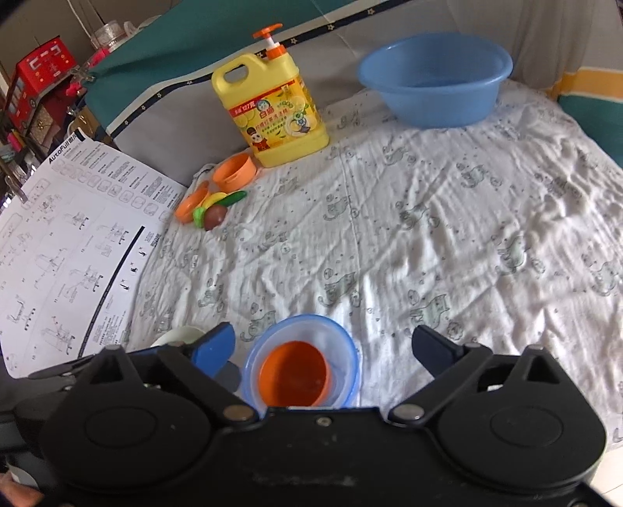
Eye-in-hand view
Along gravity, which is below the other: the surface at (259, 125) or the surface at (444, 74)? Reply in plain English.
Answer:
It's the surface at (444, 74).
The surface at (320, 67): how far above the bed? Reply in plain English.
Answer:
Its height is 11.4 cm.
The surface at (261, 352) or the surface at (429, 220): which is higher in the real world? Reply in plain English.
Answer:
The surface at (261, 352) is higher.
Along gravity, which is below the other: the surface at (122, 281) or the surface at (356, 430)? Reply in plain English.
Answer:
It's the surface at (122, 281).
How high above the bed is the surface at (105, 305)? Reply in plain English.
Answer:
It's 3.0 cm up.
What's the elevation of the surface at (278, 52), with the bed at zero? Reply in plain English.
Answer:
Its height is 19.9 cm.
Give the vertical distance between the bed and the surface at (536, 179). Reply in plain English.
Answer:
It's 0.0 cm up.
